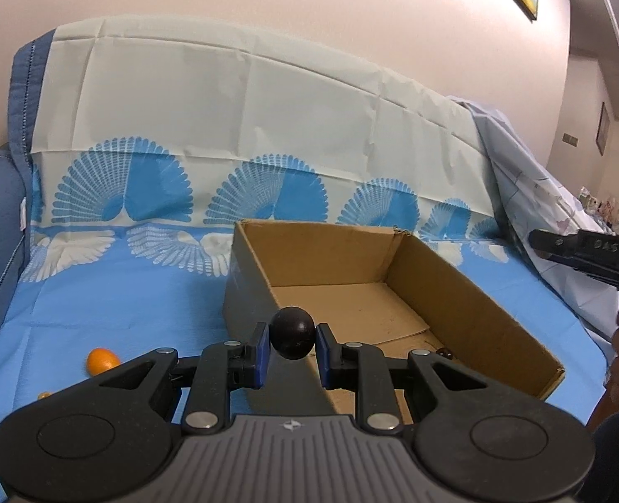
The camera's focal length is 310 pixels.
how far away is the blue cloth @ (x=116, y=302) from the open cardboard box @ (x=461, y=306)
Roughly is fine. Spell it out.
Four hundred seventy-two millimetres.
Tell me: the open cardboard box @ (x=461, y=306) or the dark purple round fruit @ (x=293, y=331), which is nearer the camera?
The dark purple round fruit.
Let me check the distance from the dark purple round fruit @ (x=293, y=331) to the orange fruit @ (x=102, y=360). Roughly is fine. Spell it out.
Two hundred thirty-nine millimetres.
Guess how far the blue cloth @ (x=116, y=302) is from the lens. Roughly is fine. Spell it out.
Three hundred fifty-three millimetres.
